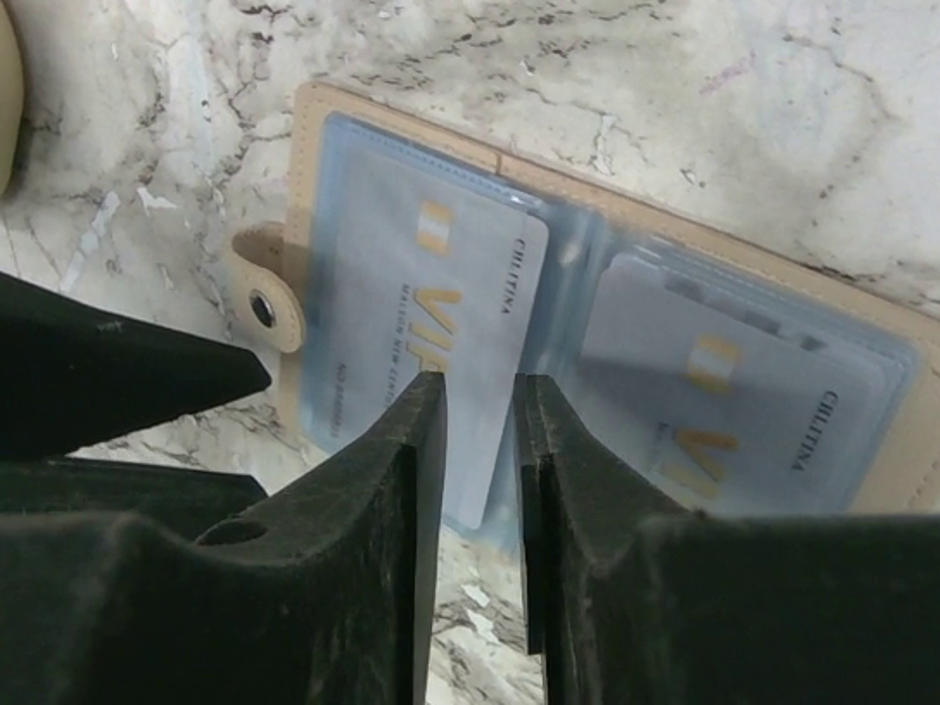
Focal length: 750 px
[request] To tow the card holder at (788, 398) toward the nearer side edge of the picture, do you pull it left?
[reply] no
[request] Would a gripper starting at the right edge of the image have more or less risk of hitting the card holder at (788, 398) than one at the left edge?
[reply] more
